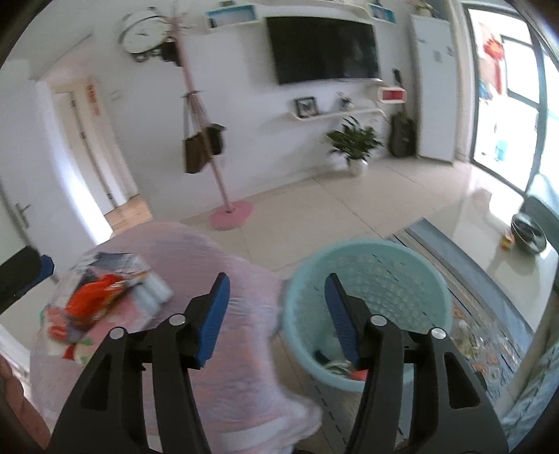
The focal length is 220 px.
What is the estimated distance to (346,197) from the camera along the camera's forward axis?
64.28 inches

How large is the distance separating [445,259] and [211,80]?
1750 millimetres

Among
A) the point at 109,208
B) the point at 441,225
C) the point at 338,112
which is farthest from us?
the point at 109,208

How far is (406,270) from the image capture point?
34.0cm

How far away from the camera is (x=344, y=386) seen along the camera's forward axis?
19.5 centimetres

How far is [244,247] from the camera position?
1.399 meters

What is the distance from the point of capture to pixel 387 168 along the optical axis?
190.5 centimetres

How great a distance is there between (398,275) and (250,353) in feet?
1.027

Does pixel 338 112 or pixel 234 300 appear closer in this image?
pixel 234 300

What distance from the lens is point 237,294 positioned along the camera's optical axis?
239 millimetres

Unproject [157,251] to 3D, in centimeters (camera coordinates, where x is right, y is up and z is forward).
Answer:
(-20.9, -4.1, 32.7)

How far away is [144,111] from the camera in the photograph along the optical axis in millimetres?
1207

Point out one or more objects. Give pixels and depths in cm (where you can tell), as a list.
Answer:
- potted plant (355, 143): 164.9 cm
- patterned rug (489, 314)
- pink coat stand (216, 174): 148.7 cm
- wall TV (321, 49): 128.4 cm
- light green basket (370, 307)
- orange wrapper (94, 297)

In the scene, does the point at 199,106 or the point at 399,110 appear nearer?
the point at 199,106

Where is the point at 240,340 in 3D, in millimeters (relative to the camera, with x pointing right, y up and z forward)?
(-38, -114, 192)

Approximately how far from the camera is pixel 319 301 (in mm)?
427

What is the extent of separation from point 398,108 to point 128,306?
101.67 inches

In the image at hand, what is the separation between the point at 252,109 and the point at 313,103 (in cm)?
52.1
